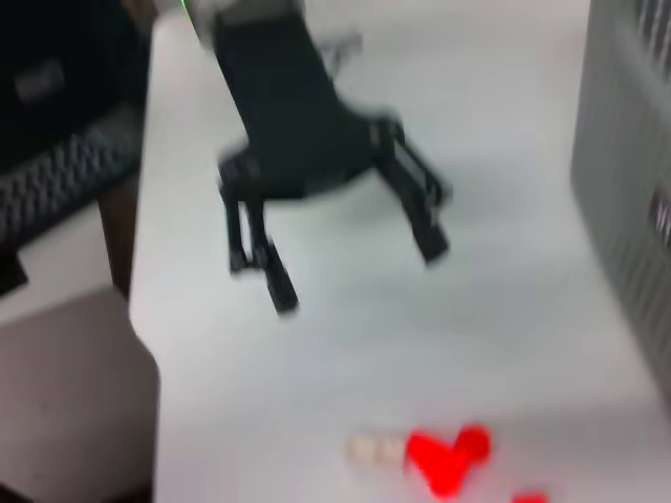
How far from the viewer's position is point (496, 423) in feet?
1.13

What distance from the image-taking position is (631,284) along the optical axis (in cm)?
32.8

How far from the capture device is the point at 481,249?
16.55 inches

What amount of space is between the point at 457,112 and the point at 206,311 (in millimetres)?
254

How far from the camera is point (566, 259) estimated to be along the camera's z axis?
0.40 metres

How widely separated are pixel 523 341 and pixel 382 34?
0.35 metres

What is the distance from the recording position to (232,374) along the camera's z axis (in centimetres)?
39.1

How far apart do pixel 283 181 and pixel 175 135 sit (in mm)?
307

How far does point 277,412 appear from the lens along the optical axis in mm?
370

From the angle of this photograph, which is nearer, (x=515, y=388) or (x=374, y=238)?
(x=515, y=388)

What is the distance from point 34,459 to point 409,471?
0.76 m

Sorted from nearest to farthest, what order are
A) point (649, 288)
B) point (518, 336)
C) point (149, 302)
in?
point (649, 288), point (518, 336), point (149, 302)

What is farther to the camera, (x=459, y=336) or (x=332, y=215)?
(x=332, y=215)

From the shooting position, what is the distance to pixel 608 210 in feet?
1.12

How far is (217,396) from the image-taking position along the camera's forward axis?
38.3cm

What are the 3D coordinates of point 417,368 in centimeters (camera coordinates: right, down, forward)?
(4.4, 6.7, 37.3)

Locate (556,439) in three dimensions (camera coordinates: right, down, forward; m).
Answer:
(0.111, 0.096, 0.333)

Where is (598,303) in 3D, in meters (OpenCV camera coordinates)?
(0.152, 0.029, 0.380)

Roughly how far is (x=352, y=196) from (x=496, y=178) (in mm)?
105

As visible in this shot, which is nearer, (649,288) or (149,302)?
(649,288)

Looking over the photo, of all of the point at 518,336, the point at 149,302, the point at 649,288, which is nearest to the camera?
the point at 649,288

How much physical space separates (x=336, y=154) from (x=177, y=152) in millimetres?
292

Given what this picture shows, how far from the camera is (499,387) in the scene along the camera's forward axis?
0.36 meters
